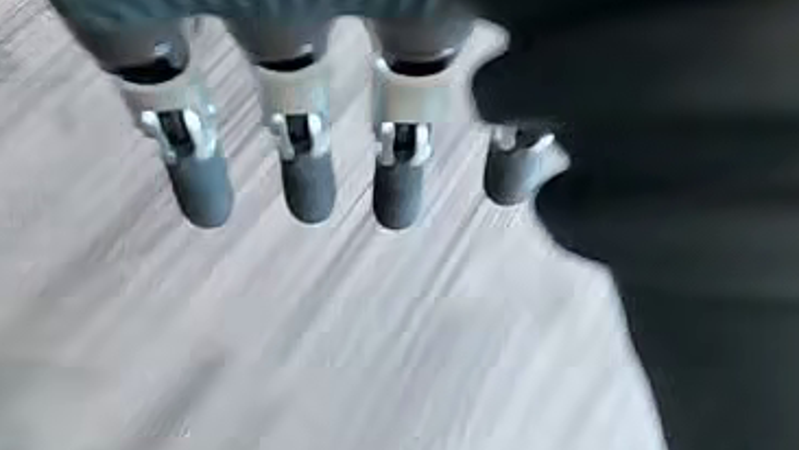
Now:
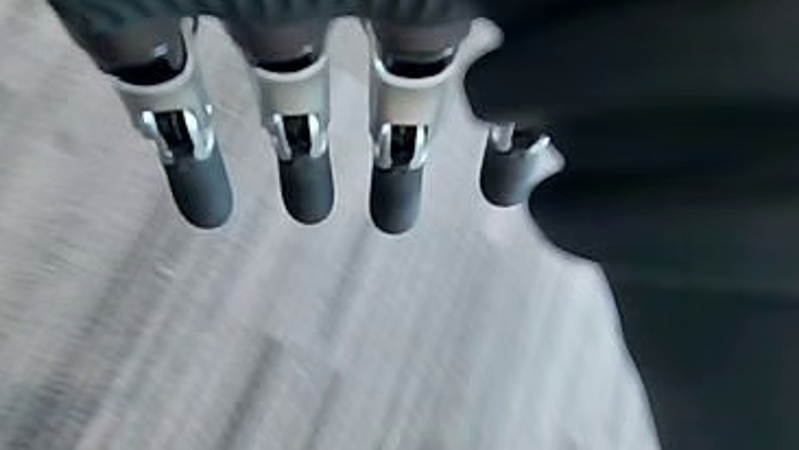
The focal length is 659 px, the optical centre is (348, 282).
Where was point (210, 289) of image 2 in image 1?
[171, 291]
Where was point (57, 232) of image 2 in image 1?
[32, 207]
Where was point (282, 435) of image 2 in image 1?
out of view
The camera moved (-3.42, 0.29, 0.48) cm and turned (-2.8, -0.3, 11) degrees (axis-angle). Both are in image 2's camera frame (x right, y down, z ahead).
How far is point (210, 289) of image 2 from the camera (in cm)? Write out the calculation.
Same point in image 1: (171, 291)
Lens distortion: small
Corrected for the turn = (171, 291) rotated by (2.8, 0.3, -11) degrees = (177, 292)
Shift in x = 177 - 210 = -33 px
Pixels from centre = 177 - 348 = -171 px
Depth = (focal length · move right - pixels from centre · move ahead) / shift = (659 · (-3.42) - (-171) · 0.48) / (-33) = (-2253.78 - (-82.08)) / (-33) = -2171.7 / (-33) = 65.8 cm
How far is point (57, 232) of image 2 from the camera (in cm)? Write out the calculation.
Same point in image 1: (32, 207)
Lens distortion: small
Corrected for the turn = (32, 207) rotated by (2.8, 0.3, -11) degrees = (23, 236)
Shift in x = 23 - 57 = -34 px
Pixels from centre = 23 - 348 = -325 px
Depth = (focal length · move right - pixels from centre · move ahead) / shift = (659 · (-3.42) - (-325) · 0.48) / (-34) = (-2253.78 - (-156)) / (-34) = -2097.78 / (-34) = 61.7 cm
